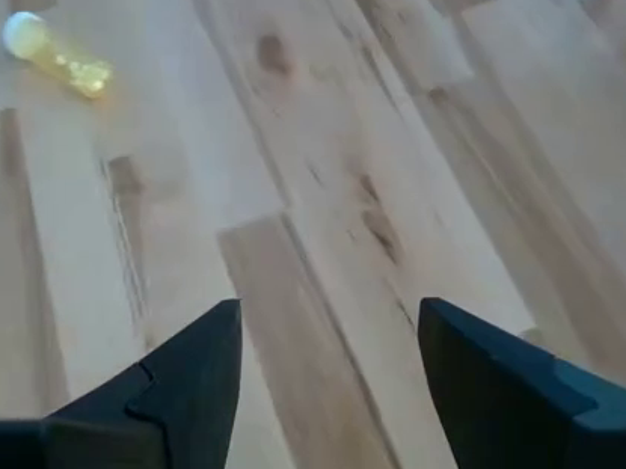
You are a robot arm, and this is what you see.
depth at point (306, 370): 230 millimetres
the yellow bottle at (56, 56) depth (from camera): 293 millimetres
depth reading for point (100, 45): 298 millimetres
camera-to-point (552, 14) distance: 313 millimetres
